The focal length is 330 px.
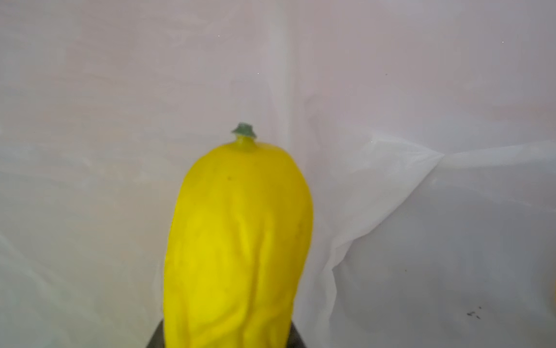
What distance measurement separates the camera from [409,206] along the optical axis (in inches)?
11.34

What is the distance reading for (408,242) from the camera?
271 mm

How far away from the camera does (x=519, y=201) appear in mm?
259

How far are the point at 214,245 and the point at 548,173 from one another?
0.910ft

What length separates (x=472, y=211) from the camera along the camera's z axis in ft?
0.877

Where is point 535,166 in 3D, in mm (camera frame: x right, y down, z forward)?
(181, -7, 270)

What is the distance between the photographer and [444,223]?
270 mm

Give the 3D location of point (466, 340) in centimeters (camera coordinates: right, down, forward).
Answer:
(10.5, 8.9, 21.8)

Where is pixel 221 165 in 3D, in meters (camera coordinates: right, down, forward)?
(-0.013, -0.002, 0.074)

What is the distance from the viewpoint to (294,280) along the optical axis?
77 mm

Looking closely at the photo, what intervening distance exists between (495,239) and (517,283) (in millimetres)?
30

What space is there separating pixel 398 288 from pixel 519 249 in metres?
0.076

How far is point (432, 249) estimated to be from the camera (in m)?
0.260

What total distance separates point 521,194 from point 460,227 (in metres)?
0.045

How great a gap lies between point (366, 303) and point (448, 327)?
49 millimetres

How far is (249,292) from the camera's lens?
7.0 cm

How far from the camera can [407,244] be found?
27.0cm
